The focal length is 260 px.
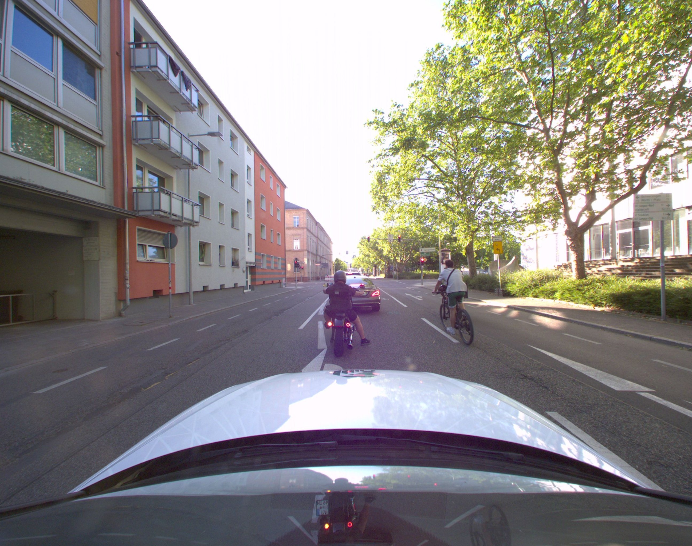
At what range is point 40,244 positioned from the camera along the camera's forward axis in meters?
9.09

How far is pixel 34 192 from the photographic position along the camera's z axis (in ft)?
20.9

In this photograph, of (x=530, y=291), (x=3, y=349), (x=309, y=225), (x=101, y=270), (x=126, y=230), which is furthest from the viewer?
(x=309, y=225)

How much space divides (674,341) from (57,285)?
17.5 metres

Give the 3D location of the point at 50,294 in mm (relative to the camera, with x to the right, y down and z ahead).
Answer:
(-10548, 808, 9091)

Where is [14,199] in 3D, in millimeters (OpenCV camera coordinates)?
(-8661, -1825, 6675)

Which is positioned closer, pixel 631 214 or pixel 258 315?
pixel 631 214

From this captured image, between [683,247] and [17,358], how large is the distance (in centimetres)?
3236

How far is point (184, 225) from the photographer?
12326 mm

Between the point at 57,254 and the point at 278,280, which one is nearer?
the point at 57,254

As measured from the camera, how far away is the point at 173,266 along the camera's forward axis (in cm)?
1216

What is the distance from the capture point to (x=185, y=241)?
13.1m

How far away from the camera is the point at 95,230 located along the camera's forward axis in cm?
889

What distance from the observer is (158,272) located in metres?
11.3

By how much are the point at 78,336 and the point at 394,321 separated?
861 cm

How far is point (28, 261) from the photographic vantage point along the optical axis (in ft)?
29.8

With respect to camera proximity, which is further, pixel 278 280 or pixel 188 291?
pixel 278 280

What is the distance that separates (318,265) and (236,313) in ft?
165

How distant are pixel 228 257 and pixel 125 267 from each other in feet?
26.4

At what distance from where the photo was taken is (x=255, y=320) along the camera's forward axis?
9.04 m

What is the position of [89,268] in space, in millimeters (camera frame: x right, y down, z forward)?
(-8990, -110, 8904)

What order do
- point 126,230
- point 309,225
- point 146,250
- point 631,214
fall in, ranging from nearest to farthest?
point 631,214 < point 126,230 < point 146,250 < point 309,225

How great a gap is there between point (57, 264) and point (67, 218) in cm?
200
